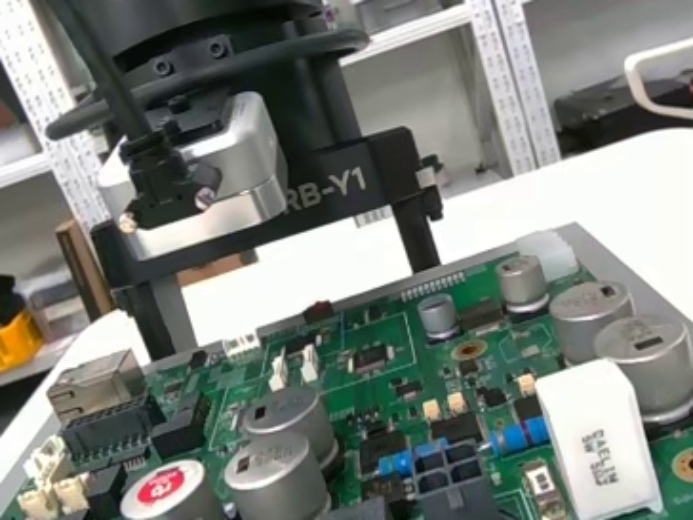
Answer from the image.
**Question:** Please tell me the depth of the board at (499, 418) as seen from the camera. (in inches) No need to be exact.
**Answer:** About 7 inches.

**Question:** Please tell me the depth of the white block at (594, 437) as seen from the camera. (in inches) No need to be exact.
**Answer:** About 5 inches.

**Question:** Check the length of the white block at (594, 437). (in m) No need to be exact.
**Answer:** About 0.03 metres.

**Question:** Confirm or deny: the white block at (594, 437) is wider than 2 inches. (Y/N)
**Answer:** N.

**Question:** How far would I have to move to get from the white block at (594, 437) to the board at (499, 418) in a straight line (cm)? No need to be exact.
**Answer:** About 5 centimetres.

